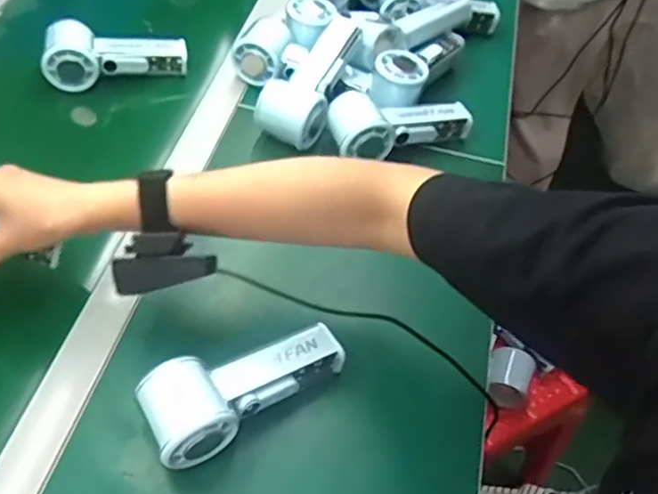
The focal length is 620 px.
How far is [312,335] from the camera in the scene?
484 mm

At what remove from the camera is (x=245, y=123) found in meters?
0.717

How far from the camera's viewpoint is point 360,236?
438 mm

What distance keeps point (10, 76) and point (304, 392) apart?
0.523 meters

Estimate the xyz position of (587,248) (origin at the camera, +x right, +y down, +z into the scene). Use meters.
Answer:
(0.126, 0.001, 0.310)

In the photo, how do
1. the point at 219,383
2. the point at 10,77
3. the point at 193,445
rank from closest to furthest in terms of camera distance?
the point at 193,445 → the point at 219,383 → the point at 10,77

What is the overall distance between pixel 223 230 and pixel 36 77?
42.0 centimetres

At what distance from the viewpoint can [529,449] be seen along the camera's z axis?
1.069m

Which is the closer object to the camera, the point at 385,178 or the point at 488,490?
the point at 385,178

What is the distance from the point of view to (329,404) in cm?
47.8

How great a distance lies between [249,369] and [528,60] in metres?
0.806

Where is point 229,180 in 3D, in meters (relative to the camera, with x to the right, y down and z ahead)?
(-0.070, -0.047, 0.434)

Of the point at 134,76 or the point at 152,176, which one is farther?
the point at 134,76

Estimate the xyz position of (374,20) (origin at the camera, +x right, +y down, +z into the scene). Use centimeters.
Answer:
(5.2, -26.2, 73.2)

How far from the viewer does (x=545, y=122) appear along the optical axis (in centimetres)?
115.3

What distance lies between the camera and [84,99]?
730 mm

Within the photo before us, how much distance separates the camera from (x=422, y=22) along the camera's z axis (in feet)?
2.518

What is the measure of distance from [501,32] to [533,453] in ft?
2.260

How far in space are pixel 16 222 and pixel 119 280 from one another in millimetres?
88

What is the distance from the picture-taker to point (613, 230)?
30.4 centimetres

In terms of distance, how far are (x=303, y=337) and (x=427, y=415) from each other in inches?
4.61

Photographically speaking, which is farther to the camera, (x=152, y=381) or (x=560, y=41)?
(x=560, y=41)

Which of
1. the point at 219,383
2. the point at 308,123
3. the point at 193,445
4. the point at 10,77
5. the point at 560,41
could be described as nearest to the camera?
the point at 193,445
